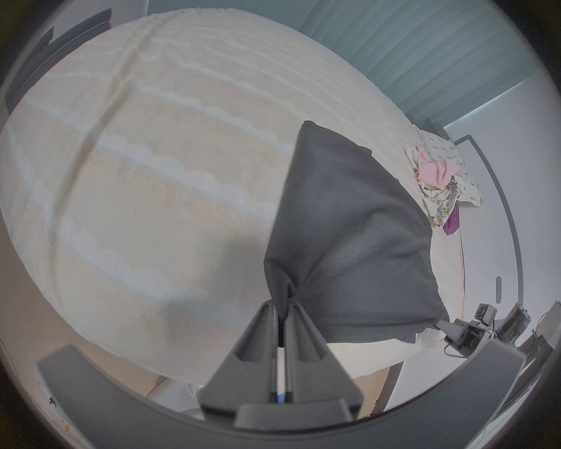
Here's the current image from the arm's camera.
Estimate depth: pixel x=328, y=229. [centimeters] ~13.0 centimeters.
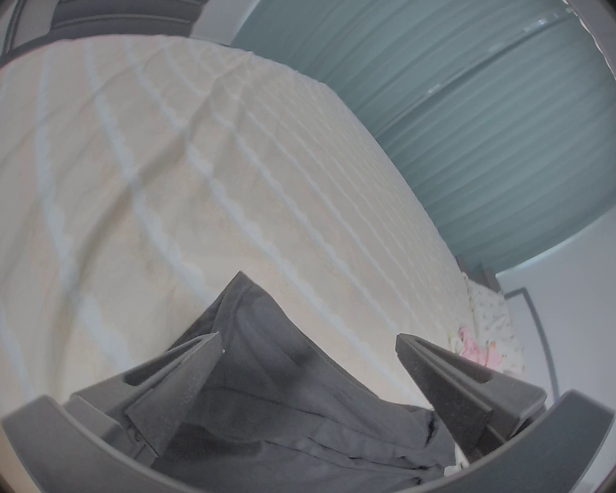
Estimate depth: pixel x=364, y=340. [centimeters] ~23.2 centimeters.
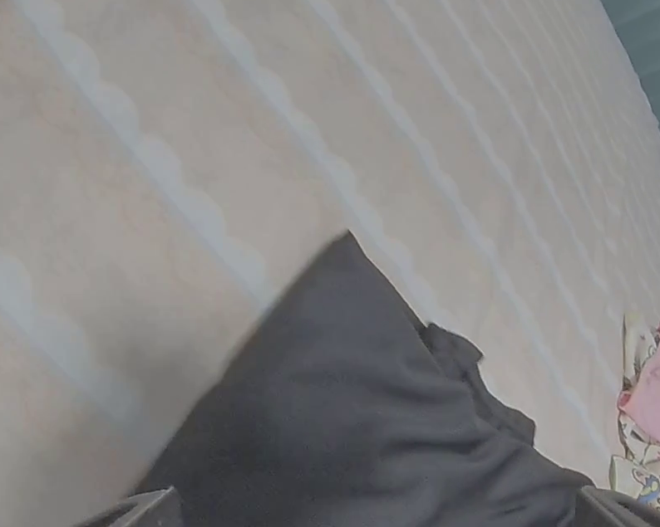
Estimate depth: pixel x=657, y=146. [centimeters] ~88.5 centimeters.
